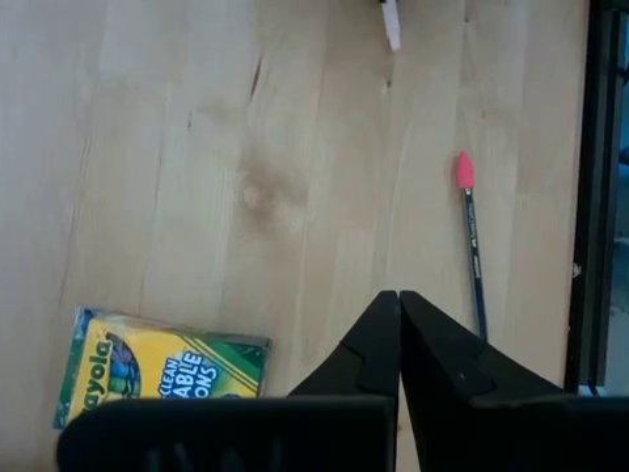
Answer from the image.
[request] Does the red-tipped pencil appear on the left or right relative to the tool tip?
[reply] That's right.
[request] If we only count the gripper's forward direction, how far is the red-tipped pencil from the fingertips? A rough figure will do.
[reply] About 19 cm, forward only.
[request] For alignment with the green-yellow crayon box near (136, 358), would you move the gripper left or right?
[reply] Hmm, left.
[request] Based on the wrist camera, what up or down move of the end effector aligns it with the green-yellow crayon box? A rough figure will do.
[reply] 8 cm down in the wrist view.
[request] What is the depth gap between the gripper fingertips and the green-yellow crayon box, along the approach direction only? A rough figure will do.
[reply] Approximately 9 cm.
